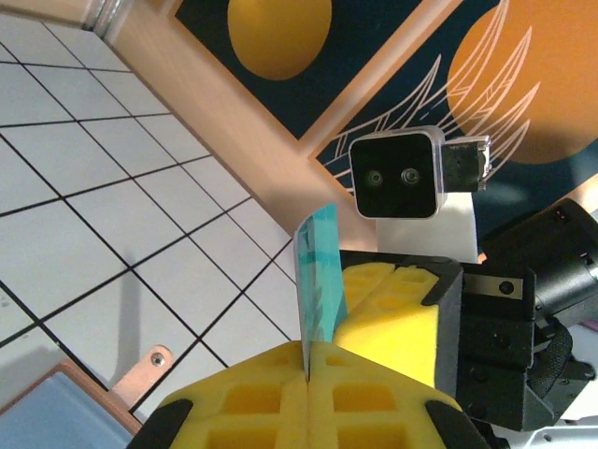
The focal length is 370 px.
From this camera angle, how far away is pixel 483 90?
0.530 metres

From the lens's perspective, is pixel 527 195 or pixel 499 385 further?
pixel 527 195

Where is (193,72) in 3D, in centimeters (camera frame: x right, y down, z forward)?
(-18.6, -27.7, 66.1)

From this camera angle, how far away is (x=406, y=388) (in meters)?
0.068

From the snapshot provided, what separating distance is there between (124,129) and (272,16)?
0.298 m

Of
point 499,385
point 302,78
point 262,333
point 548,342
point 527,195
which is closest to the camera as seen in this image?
point 499,385

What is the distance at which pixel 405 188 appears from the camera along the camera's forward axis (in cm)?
17.9

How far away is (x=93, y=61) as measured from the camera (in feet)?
1.888

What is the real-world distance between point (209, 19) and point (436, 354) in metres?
0.670

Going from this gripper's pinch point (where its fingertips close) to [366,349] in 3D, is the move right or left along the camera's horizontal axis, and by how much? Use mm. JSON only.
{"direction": "right", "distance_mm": 20}

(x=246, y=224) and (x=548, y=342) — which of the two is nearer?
(x=548, y=342)

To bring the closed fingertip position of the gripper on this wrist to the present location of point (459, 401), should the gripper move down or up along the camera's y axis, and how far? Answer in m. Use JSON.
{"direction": "down", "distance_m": 0.043}

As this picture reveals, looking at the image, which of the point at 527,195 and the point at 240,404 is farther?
the point at 527,195

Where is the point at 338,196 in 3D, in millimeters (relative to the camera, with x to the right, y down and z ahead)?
(73, -52, 652)

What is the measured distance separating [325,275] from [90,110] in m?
0.508

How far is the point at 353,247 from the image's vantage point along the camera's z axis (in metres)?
0.673

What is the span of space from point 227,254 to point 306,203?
0.228m

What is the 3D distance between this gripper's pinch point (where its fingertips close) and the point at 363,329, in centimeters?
2.9

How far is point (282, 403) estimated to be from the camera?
64 mm

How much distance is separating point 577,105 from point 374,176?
482mm

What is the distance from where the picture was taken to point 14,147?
1.226 feet

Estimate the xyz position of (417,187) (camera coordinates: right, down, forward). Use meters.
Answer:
(0.057, -0.019, 0.177)

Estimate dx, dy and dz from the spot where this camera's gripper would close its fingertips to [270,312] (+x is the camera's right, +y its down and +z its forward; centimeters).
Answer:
(-3.6, 7.6, 38.0)

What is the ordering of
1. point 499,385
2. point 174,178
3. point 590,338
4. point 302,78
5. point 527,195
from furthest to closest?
point 302,78 > point 527,195 > point 174,178 > point 590,338 > point 499,385

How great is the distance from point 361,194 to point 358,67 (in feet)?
1.500

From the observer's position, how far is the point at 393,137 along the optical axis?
17.4cm

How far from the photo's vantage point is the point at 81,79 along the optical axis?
1.724 feet
